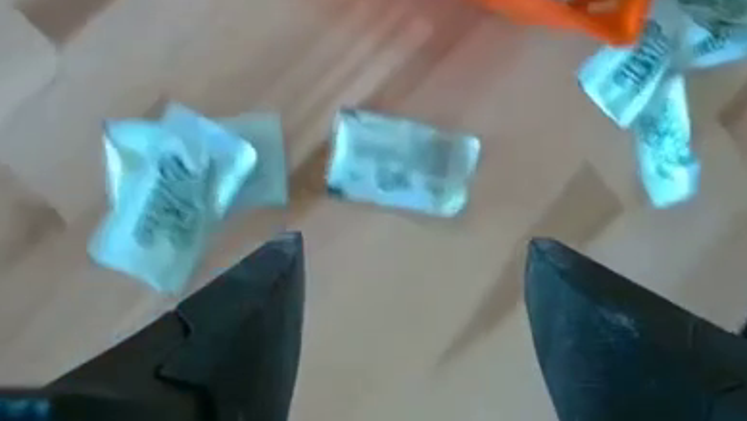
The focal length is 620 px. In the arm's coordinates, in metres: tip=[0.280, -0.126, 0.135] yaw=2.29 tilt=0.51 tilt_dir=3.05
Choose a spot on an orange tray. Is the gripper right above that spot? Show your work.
Orange tray: pixel (603, 12)
Going straight down, the gripper lands at: (260, 211)
Offset right in the picture ≈ 0.119 m
Offset up in the picture ≈ 0.074 m
Picture right, in the arm's axes = (cos(yaw), sin(yaw)) = (cos(2.29), sin(2.29)) = (-0.659, 0.752)
Picture up, in the arm's axes = (-sin(yaw), cos(yaw)) = (-0.752, -0.659)
Move = offset right * picture right + offset up * picture up = 0.119 * (-0.659, 0.752) + 0.074 * (-0.752, -0.659) = (-0.134, 0.041) m
Goal = tip + move = (0.280, -0.126) + (-0.134, 0.041) = (0.146, -0.085) m
Distance to move = sqrt((-0.134)^2 + 0.041^2) = 0.140 m
Lined up (within 0.02 m)? 0.140 >= 0.02, so no
